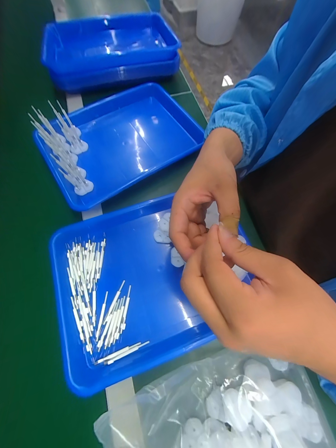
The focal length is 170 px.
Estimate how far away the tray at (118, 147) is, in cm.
37.8
